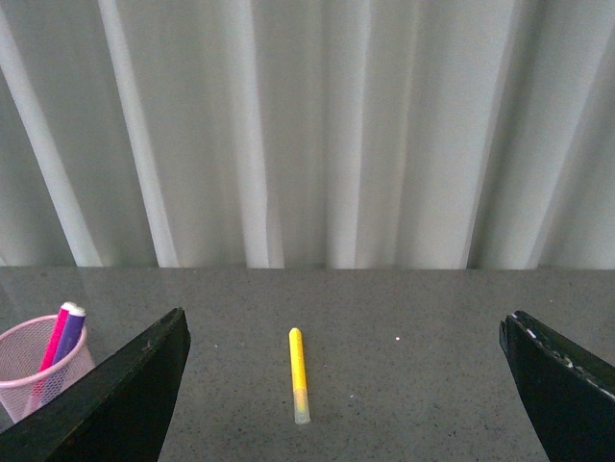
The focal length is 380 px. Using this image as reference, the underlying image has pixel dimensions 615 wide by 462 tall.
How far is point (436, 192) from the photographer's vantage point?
1.972ft

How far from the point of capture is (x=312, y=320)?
53.8 centimetres

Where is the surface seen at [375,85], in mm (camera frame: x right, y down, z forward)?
(91, -202, 513)

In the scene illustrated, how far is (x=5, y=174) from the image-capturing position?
1.989ft

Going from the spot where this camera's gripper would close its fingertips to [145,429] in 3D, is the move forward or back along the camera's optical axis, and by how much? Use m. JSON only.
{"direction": "back", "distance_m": 0.021}

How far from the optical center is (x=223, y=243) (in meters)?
0.70

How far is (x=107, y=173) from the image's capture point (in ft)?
2.03

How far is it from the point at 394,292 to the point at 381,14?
0.39 metres

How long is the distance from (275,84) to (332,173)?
156 millimetres

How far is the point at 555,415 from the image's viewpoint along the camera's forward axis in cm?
8.0

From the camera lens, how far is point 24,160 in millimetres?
605

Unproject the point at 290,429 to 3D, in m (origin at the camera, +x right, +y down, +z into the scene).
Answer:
(-0.018, 0.199, 0.391)

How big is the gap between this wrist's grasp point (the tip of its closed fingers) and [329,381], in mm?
374

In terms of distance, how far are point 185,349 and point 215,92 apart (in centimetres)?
52.5

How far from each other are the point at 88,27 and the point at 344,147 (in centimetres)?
37.8

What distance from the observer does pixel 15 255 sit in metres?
0.68

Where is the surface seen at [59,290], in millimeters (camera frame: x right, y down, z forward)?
(-399, 87, 609)

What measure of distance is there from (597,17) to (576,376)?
567 mm

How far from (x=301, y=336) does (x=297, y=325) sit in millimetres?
22

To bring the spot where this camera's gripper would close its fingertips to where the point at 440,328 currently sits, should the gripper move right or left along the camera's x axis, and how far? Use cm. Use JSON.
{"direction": "right", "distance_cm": 17.3}

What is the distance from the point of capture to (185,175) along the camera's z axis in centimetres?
59.5

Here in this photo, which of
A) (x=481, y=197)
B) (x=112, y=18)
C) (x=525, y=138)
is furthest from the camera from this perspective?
(x=481, y=197)

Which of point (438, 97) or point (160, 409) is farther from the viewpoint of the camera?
point (438, 97)

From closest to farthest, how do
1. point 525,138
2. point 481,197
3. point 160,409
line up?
point 160,409 < point 525,138 < point 481,197

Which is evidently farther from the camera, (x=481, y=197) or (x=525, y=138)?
(x=481, y=197)

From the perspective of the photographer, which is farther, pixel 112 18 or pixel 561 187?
pixel 561 187

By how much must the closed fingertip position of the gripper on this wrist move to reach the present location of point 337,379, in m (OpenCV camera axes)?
(0.027, 0.145, 0.345)
